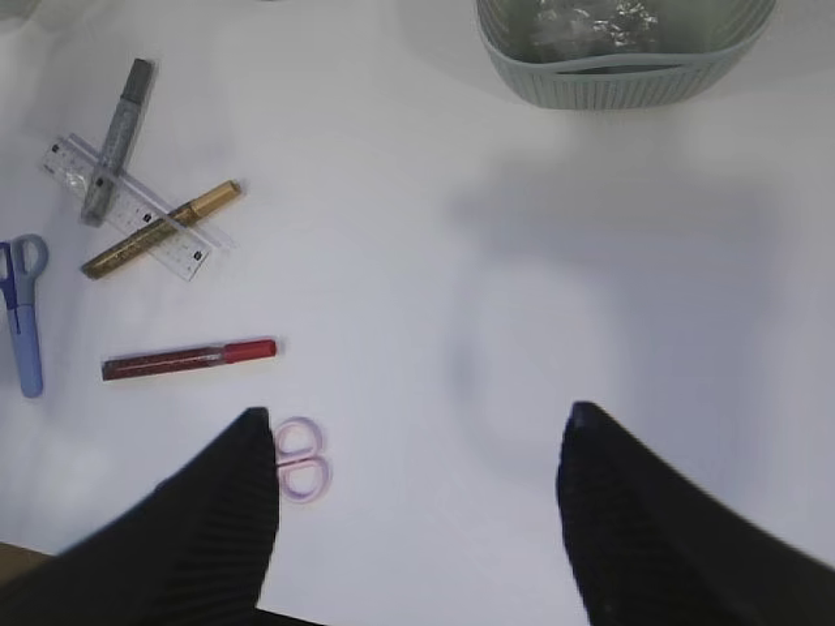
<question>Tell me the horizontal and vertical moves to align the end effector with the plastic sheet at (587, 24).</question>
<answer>11.4 centimeters to the right; 5.7 centimeters up</answer>
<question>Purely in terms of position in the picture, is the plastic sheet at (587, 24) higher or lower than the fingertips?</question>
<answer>higher</answer>
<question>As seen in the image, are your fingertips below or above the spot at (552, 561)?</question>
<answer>above</answer>
